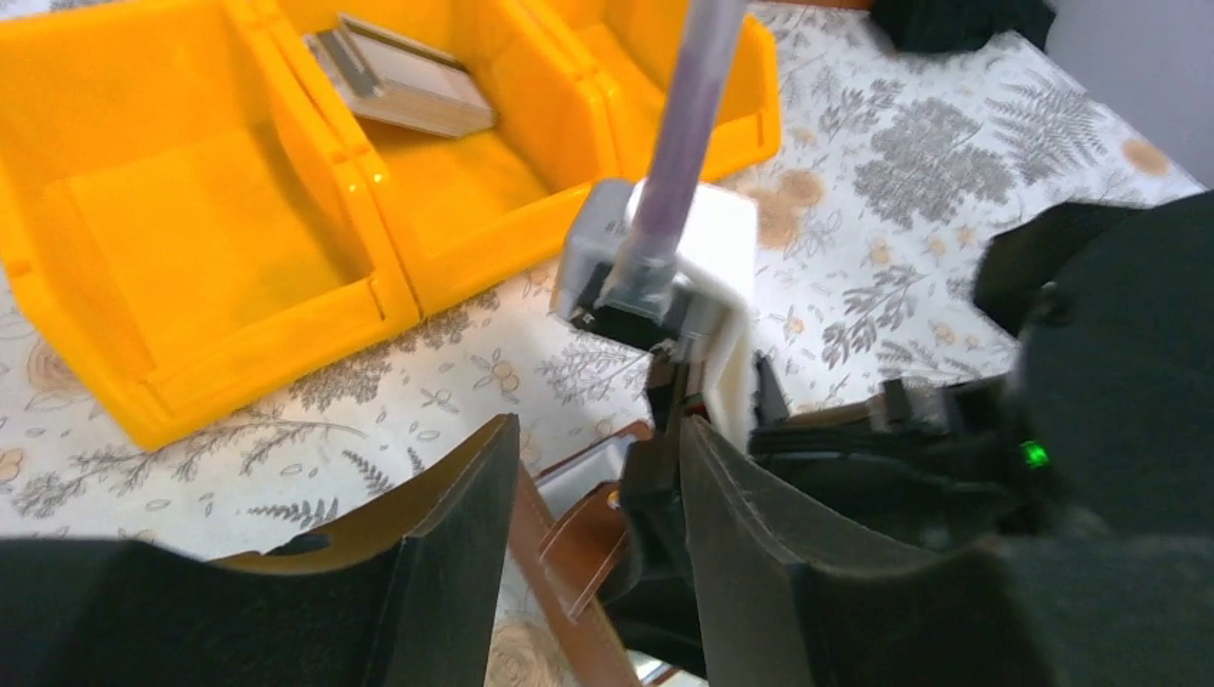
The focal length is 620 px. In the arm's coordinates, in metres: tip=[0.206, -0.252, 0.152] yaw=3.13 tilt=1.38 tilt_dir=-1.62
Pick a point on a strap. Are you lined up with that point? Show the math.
Strap: pixel (583, 630)
Where the gripper would land if lowered straight down: (541, 545)
Offset right in the picture ≈ 0.013 m
Offset up in the picture ≈ -0.037 m
Picture right, in the arm's axes = (cos(yaw), sin(yaw)) = (cos(3.13), sin(3.13)) = (-1.000, 0.012)
Picture up, in the arm's axes = (-sin(yaw), cos(yaw)) = (-0.012, -1.000)
Move = offset right · picture right + offset up · picture up = 0.013 · (-1.000, 0.012) + (-0.037) · (-0.012, -1.000) = (-0.013, 0.037) m
Target = tip + move = (0.206, -0.252) + (-0.013, 0.037) = (0.193, -0.215) m
Length of the move = √((-0.013)² + 0.037²) = 0.039 m
Lined up (within 0.02 m)? 0.039 ≥ 0.02, so no
